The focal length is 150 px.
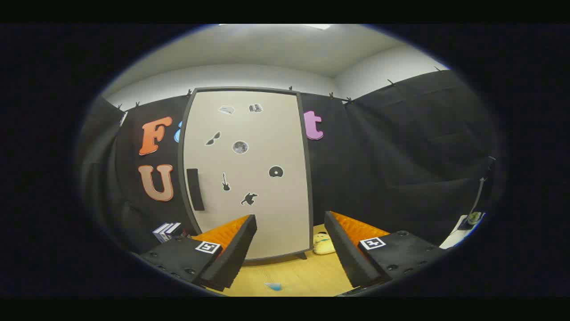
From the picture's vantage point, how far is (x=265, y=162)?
442mm

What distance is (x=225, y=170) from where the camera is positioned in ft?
1.31

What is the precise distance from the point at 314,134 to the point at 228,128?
32.99 inches

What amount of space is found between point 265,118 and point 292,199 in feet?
1.04

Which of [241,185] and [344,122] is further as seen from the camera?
[344,122]

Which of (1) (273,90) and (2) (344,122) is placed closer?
(1) (273,90)

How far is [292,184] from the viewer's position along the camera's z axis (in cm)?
46.9

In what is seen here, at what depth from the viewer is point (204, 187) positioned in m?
0.37

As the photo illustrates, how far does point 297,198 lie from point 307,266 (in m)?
0.39

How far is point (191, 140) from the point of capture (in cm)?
36.6

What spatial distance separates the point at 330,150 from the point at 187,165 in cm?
105.2

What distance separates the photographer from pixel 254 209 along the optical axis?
0.42m

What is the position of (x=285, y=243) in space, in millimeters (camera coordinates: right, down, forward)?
(-8, 326, 471)

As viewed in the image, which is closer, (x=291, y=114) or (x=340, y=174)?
(x=291, y=114)

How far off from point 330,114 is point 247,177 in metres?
1.10

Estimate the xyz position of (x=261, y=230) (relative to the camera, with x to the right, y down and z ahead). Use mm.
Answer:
(-89, 244, 438)

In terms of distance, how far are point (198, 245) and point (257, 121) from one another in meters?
0.43

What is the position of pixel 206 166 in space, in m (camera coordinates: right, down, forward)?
(-0.235, -0.001, 0.379)

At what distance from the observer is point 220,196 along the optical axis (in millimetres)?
388

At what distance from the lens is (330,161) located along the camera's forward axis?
1160mm

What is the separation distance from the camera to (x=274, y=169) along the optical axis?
45.0cm
